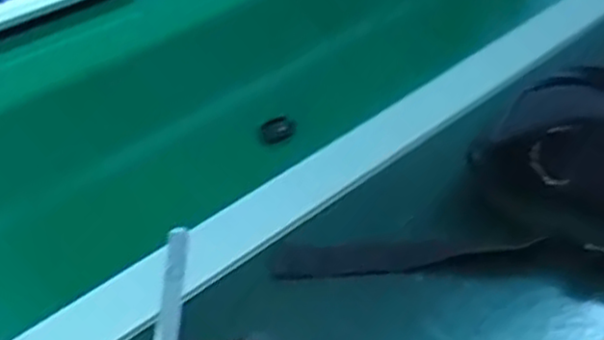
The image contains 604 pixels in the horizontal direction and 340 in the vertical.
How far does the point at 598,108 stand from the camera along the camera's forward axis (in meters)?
0.489

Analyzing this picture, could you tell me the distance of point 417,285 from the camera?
46.6 cm

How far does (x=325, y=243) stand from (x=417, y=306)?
7.3cm

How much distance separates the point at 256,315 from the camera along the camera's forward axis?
45.4 cm

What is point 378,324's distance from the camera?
1.455ft

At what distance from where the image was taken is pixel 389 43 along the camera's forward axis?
1.767m

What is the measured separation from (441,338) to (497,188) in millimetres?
120

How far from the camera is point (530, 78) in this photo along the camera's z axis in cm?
50.3

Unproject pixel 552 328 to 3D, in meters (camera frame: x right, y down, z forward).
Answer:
(0.154, 0.097, 0.448)

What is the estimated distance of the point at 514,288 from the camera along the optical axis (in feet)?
1.546

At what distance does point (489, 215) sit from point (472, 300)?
0.070 m

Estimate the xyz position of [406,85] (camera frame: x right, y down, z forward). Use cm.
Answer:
(25.4, -20.1, 184.6)

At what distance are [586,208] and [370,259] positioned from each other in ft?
0.521

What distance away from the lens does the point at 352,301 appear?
0.457 metres

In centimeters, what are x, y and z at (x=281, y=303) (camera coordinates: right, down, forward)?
(-1.2, 8.2, 45.9)

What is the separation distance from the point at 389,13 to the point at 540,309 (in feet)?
4.381

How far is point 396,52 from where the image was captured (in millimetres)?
1786
